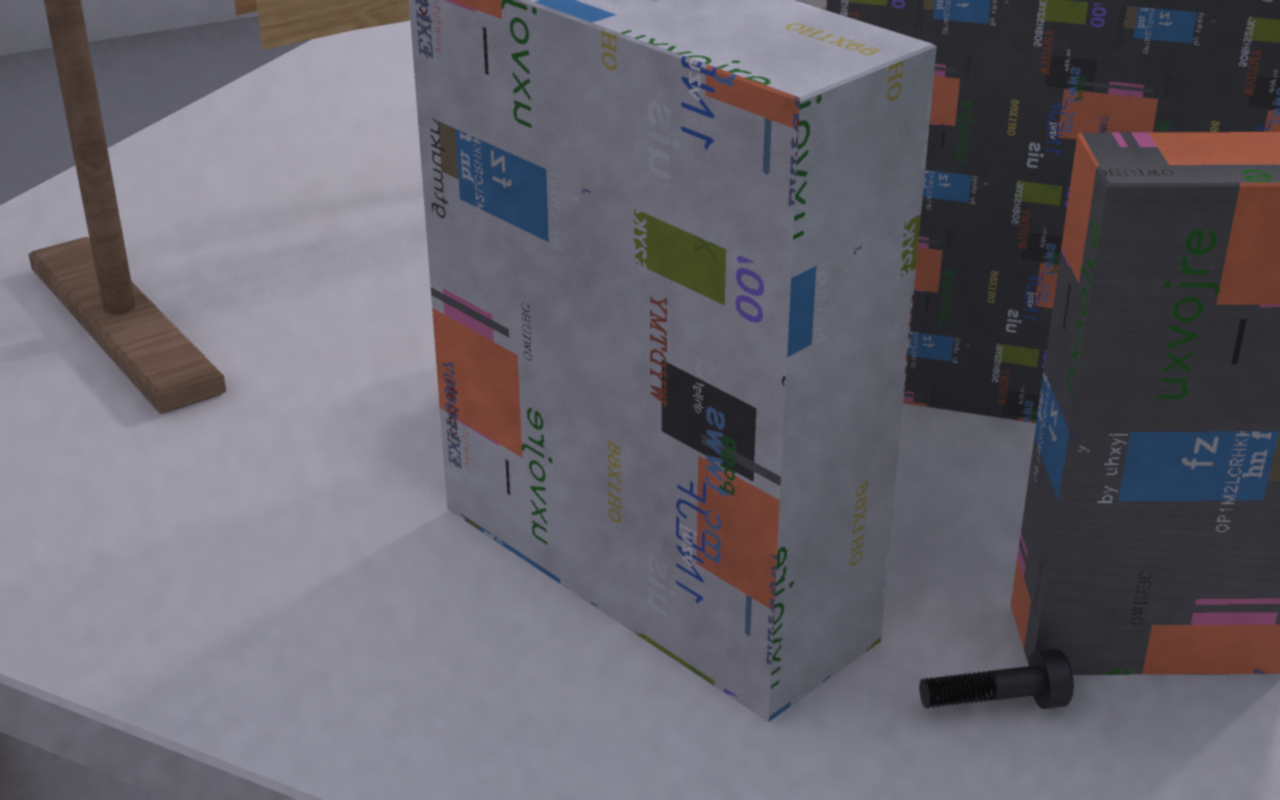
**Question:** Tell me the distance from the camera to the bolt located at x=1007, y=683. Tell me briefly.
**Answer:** I'd say 21.8 inches.

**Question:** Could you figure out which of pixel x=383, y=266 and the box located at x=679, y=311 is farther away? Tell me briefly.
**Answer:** It's pixel x=383, y=266.

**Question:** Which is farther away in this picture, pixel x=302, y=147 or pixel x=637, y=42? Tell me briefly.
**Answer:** The more distant is pixel x=302, y=147.

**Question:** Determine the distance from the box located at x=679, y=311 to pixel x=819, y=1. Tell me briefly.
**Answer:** Around 25.3 inches, point to point.

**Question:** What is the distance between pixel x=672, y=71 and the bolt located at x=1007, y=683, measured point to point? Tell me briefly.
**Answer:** 9.0 inches or so.

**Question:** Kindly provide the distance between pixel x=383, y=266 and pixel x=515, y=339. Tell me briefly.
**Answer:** 10.5 inches

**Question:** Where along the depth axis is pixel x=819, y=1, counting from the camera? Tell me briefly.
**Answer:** The camera is 43.4 inches from pixel x=819, y=1.

